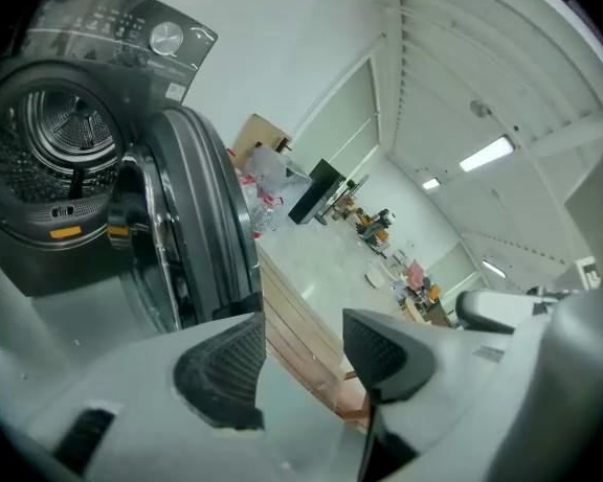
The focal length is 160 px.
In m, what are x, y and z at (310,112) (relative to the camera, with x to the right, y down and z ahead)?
(0.098, -1.423, 1.448)

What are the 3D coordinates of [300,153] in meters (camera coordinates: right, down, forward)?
(-0.008, -1.372, 2.263)

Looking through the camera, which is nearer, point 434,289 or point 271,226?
point 271,226

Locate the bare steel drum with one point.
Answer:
[56,150]

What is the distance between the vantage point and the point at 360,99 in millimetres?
1967

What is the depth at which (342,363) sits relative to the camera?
1.053 meters

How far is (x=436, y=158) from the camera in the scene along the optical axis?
8.701 feet

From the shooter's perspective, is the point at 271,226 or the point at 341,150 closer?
the point at 271,226

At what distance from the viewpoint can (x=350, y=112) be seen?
211.0cm

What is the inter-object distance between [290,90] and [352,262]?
9.593 feet

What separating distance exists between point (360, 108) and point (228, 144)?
244.1 cm

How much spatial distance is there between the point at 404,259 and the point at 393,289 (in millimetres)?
1795

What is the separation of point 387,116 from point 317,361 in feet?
14.195

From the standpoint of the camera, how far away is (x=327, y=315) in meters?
1.520

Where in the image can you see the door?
(198, 213)

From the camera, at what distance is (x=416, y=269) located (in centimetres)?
450.0

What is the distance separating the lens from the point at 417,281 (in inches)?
169.57

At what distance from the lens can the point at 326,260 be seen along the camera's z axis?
242.4cm

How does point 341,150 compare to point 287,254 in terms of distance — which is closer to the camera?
point 287,254
